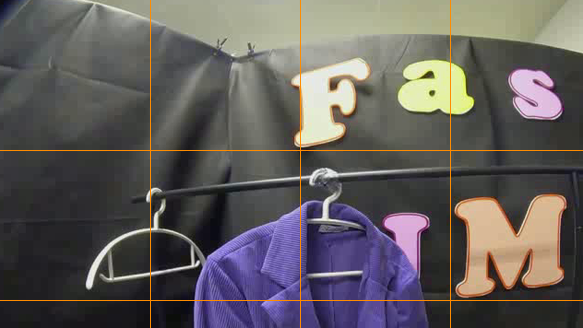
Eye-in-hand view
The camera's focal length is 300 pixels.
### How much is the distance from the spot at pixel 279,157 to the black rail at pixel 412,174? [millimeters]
527

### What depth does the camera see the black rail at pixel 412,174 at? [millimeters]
421

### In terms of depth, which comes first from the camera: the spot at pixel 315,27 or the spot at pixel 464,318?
spot at pixel 464,318

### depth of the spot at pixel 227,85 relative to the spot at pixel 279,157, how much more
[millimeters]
151

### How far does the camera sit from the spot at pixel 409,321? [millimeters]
395

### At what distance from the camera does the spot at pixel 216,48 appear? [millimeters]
1022

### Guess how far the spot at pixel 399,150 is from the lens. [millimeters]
750

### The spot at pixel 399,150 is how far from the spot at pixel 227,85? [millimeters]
674

